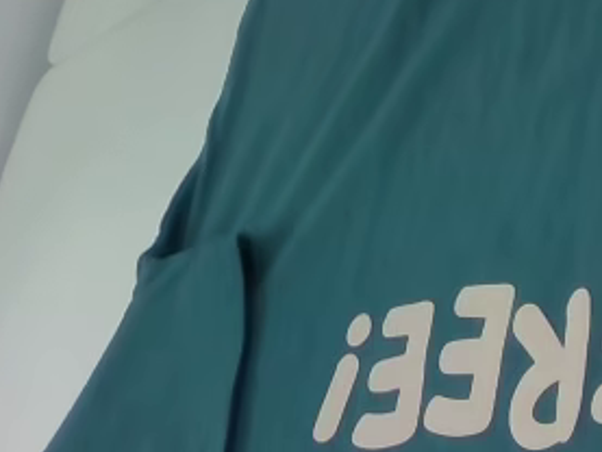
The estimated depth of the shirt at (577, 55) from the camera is 46.7 cm.
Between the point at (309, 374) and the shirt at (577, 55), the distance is 17.0 cm.
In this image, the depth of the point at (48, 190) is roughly 93.1 cm.
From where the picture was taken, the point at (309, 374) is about 53.9 cm away.
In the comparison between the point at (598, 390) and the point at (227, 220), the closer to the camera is the point at (598, 390).
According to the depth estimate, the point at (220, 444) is 56.6 cm from the camera.
